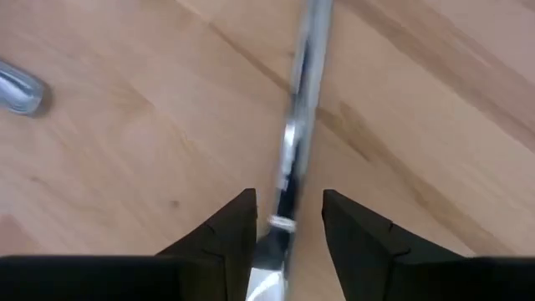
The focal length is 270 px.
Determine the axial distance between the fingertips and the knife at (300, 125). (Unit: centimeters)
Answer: 2.5
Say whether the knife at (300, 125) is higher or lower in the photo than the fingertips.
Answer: higher
